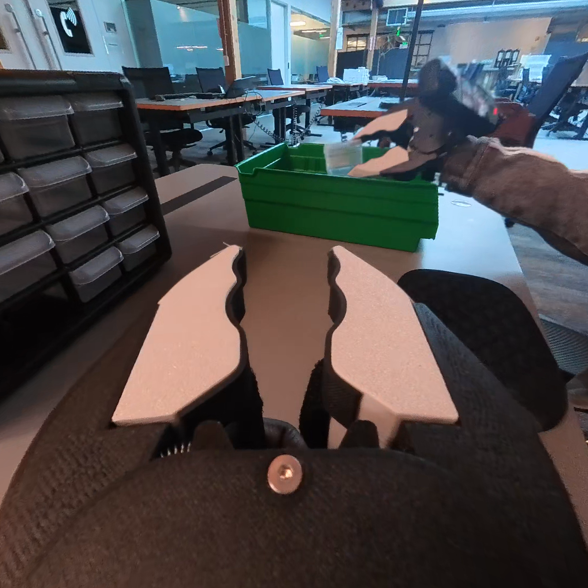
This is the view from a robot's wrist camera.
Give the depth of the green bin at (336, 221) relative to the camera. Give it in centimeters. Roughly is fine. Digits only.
43

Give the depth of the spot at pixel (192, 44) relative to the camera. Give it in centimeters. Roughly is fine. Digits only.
458

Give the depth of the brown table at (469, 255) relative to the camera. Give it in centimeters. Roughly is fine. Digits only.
42

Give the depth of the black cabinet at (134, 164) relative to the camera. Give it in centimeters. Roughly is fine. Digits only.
31

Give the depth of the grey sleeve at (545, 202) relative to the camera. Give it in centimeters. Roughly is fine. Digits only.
35

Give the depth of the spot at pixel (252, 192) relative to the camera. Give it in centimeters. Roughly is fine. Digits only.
44

